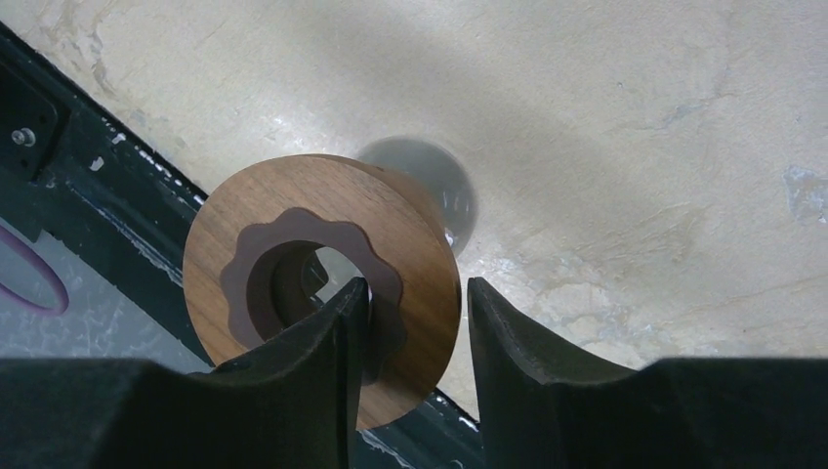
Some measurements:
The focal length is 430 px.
**Question:** Is the grey cup positioned less than 3.7 inches from the arm's fingertips?
**Answer:** Nope.

